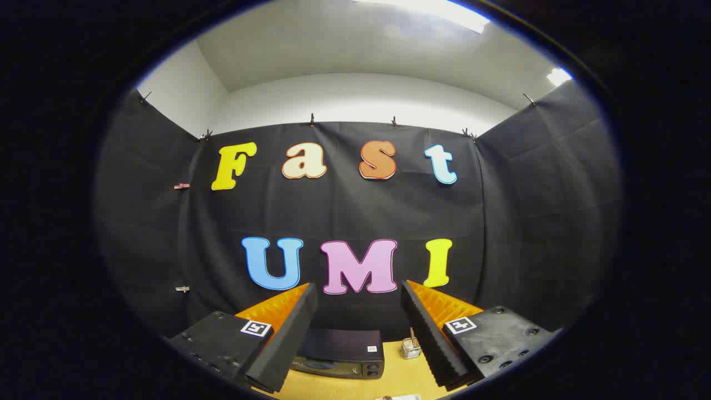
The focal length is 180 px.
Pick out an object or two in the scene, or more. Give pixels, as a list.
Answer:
- wooden table [397,378]
- dark toaster oven [340,354]
- small metal wire holder [411,349]

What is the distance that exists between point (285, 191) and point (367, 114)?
2.442ft

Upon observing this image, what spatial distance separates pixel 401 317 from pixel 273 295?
65.8 centimetres

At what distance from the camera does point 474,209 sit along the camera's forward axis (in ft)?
2.923

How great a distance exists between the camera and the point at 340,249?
2.551ft

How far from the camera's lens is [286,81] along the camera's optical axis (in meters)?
1.129

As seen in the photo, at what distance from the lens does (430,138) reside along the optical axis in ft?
3.200

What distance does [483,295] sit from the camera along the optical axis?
2.495ft

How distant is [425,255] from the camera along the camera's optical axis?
80.5 cm

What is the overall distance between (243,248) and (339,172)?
2.188 feet

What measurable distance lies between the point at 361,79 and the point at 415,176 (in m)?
1.133

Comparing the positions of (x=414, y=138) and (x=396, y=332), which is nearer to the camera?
(x=396, y=332)

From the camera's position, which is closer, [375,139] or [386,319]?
[386,319]

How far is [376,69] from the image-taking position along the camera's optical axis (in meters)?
1.258

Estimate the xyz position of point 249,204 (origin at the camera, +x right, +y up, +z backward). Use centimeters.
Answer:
(-56.5, -1.3, -78.6)

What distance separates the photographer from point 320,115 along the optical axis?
3.221 ft

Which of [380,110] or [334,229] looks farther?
[380,110]

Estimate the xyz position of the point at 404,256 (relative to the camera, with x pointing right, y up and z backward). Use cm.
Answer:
(20.8, -29.3, -79.6)
